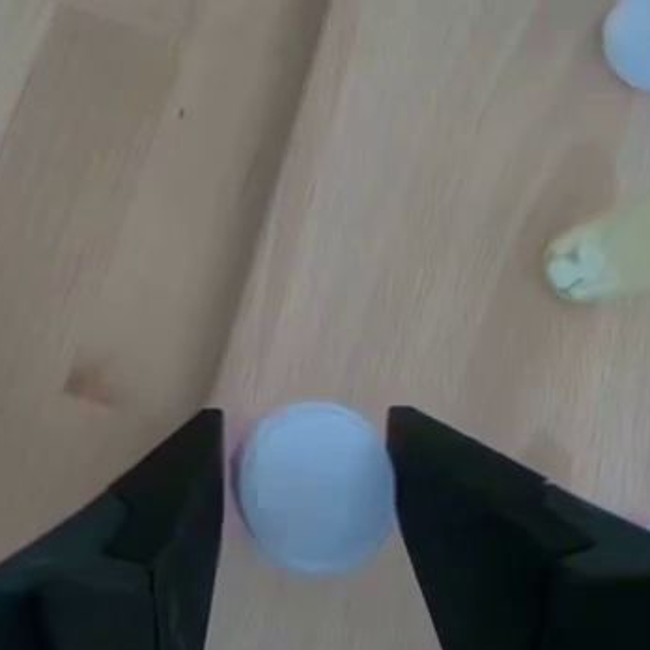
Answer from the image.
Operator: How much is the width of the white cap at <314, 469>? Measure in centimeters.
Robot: about 2.4cm
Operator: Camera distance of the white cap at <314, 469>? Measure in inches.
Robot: about 3.7in
